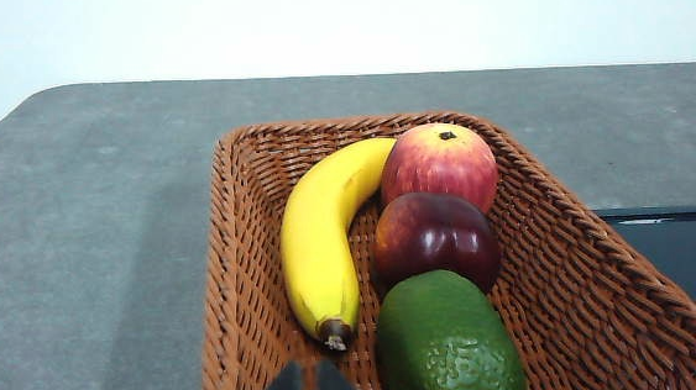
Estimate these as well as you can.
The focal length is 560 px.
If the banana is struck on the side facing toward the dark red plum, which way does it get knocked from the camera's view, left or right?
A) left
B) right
A) left
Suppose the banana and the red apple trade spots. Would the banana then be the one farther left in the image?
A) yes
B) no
B) no
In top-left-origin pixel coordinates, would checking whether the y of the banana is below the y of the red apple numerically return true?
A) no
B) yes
A) no
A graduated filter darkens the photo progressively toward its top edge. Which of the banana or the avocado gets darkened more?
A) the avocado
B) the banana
B) the banana
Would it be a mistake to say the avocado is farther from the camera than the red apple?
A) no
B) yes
B) yes
